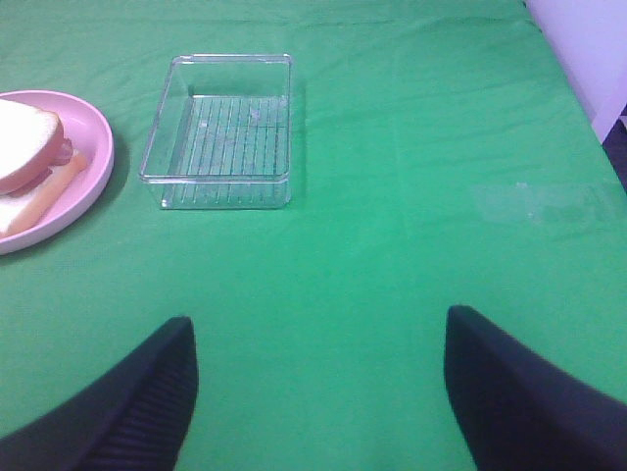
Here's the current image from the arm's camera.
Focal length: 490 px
Question: I need the approach-axis distance from the fingertips to the sandwich. Give it in centimetres. Roughly is fine. Leave out the unit.
Answer: 33

Question: Please say if the sandwich is on the left or right of the tool.
Answer: left

Question: After a 80 centimetres push forward along its pointing axis, is the end effector still shy of the bread slice near column 31, row 131? Reply YES or NO.
Answer: NO

